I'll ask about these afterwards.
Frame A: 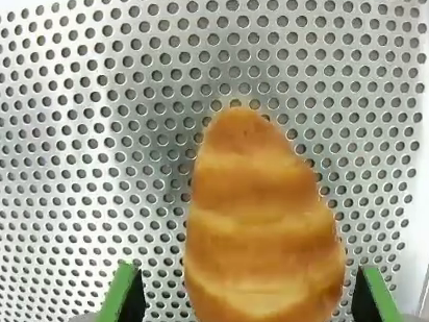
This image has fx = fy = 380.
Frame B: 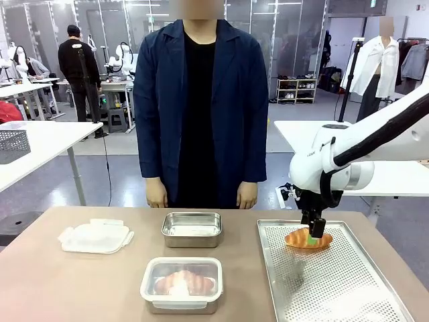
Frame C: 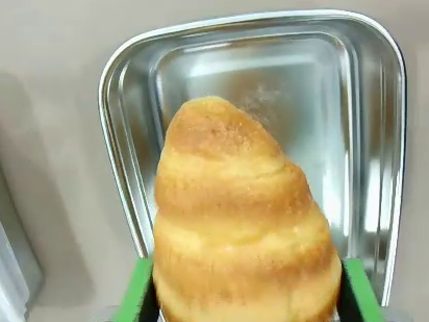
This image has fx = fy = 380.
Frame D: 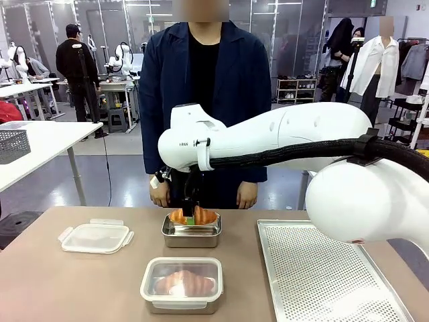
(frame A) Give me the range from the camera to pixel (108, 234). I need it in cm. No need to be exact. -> 18 cm
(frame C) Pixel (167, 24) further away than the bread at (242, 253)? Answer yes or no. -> Yes
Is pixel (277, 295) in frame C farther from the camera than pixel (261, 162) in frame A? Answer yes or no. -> No
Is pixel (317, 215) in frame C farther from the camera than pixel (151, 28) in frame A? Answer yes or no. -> No
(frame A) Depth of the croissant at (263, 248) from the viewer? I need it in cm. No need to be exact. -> 13 cm
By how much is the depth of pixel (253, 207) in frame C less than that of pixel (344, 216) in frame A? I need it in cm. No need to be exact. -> 7 cm
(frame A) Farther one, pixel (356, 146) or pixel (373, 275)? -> Pixel (356, 146)
